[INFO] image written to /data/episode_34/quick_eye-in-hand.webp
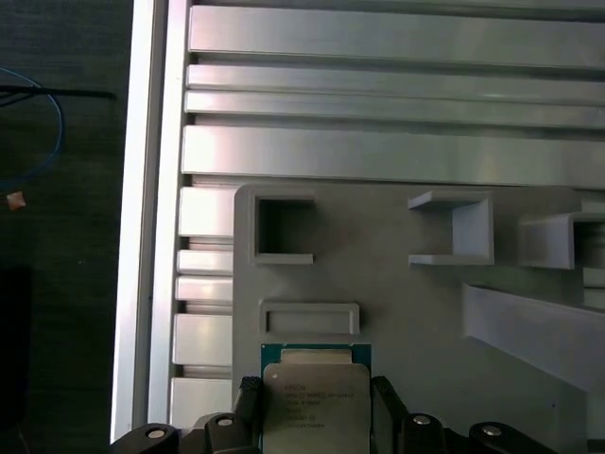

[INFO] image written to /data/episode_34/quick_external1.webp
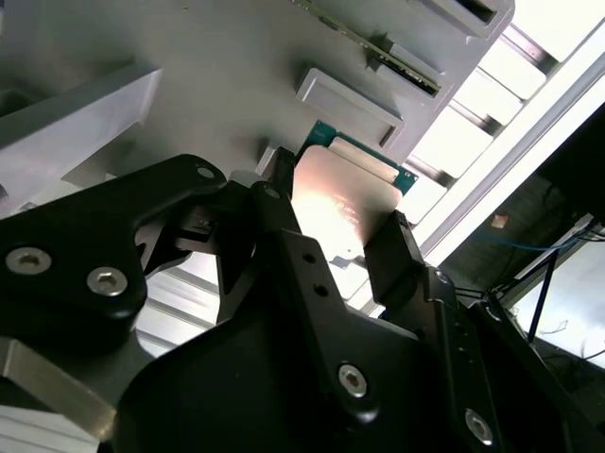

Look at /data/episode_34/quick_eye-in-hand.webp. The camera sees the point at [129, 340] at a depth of 231 millimeters.
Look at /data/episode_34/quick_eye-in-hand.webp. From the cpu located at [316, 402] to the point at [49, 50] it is 1376 millimeters.
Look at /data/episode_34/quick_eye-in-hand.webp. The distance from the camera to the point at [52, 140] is 1096 millimeters.
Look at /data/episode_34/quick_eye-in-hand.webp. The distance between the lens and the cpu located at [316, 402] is 141 millimeters.
